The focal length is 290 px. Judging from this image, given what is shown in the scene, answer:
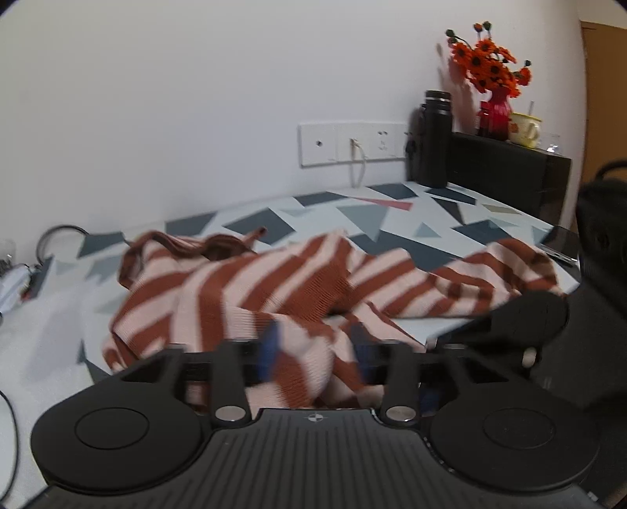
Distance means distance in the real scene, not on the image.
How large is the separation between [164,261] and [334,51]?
56.8 centimetres

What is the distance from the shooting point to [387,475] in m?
0.04

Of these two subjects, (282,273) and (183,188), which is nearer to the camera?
(282,273)

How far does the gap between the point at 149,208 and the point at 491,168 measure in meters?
0.79

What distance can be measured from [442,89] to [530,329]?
802 millimetres

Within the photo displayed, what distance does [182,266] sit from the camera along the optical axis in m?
0.26

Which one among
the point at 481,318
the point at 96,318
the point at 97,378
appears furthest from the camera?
the point at 96,318

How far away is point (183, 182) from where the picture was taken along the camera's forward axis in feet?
1.71

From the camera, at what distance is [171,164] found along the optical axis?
49.5cm

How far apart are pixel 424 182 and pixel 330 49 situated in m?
0.40

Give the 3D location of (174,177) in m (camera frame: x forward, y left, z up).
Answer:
(0.508, 0.276, 0.159)

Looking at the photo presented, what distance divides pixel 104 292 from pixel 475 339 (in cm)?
40.4

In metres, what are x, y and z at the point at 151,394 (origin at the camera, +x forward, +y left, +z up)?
(0.060, 0.042, -0.035)

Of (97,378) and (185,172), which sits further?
(185,172)

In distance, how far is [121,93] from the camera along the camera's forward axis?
0.39 m

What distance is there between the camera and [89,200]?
0.44 meters

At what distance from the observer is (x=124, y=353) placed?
0.596 ft

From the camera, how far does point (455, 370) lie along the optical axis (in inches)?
2.95

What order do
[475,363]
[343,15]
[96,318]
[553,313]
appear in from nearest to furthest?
[475,363], [553,313], [96,318], [343,15]

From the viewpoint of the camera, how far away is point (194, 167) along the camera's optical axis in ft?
1.70

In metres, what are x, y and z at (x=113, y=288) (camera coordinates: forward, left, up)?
(0.318, 0.267, -0.040)

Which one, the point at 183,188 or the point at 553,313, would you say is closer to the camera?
the point at 553,313

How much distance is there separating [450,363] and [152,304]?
0.685 feet
